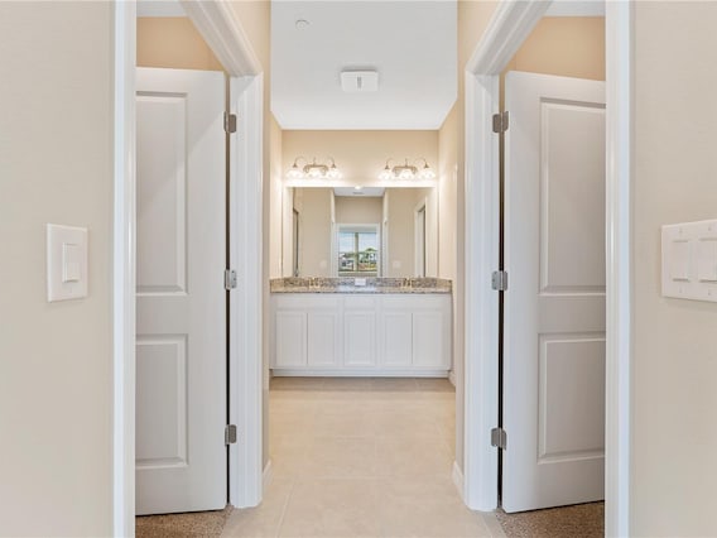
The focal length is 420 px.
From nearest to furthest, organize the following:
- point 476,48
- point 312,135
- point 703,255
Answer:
point 703,255, point 476,48, point 312,135

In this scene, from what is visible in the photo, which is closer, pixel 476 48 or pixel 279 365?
pixel 476 48

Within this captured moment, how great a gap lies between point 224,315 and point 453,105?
2.92 metres

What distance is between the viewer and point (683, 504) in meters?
0.66

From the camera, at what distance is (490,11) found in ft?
5.37

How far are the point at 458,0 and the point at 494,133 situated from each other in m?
0.79

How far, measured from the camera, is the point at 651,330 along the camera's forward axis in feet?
2.41

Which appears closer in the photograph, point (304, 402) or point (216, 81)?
point (216, 81)

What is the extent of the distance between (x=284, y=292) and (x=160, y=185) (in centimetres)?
221

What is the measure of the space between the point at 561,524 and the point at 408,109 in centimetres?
330

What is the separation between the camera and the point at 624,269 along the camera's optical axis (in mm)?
791

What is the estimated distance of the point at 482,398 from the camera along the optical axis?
1.84 m

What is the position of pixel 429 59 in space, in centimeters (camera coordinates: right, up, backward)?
(50, 147, -296)

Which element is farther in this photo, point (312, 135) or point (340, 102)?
point (312, 135)

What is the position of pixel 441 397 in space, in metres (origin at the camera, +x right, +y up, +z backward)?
(0.68, -1.05, -3.45)

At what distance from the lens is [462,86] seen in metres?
1.99

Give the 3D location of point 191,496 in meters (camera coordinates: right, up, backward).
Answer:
(-0.73, -0.99, -1.81)

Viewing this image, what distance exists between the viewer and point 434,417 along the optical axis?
3.01 meters

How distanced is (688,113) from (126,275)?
40.3 inches

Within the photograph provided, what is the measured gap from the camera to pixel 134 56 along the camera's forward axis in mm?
853

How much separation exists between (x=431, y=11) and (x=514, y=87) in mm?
977

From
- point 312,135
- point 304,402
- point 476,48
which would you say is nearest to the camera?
point 476,48

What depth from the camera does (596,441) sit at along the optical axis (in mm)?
1900
